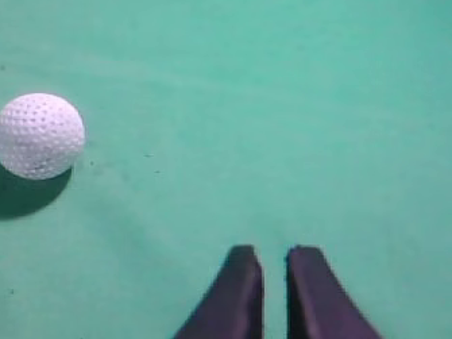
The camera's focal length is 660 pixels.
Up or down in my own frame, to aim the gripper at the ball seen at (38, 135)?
down

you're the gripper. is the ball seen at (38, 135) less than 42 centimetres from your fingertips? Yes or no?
yes

